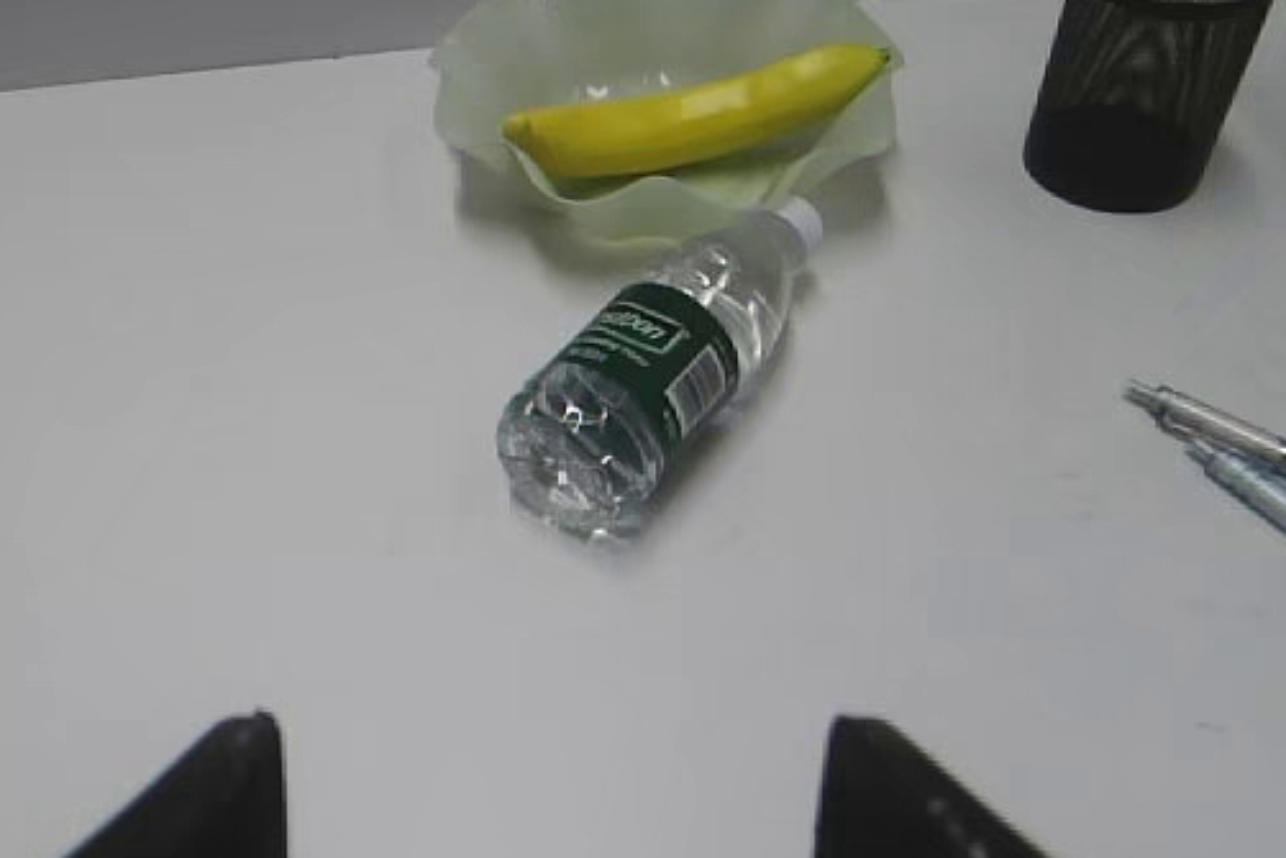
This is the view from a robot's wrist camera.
How distant is the banana at (675, 129) from the bottle at (600, 423) (centimeters)? The straight-line distance between the bottle at (600, 423) and the banana at (675, 129) is 21.1 cm.
Does the bottle at (600, 423) fit in 14 cm of space side to side? Yes
which is deeper the bottle at (600, 423) or the banana at (675, 129) Checking the bottle at (600, 423) against the banana at (675, 129), the farther from the camera turns out to be the banana.
